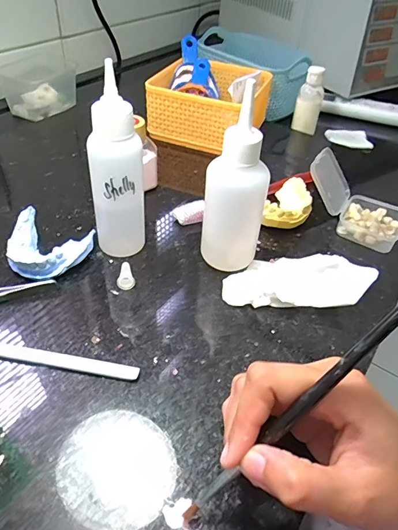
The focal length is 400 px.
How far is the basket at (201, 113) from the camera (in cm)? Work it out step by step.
Edges: (145, 106), (268, 106)
True span ≈ 15.8 cm
Span in the image = 268 - 145 = 123 px
Distance from the camera = focal length · true span / span in the image = 400 · 15.8 / 123 = 51.4 cm
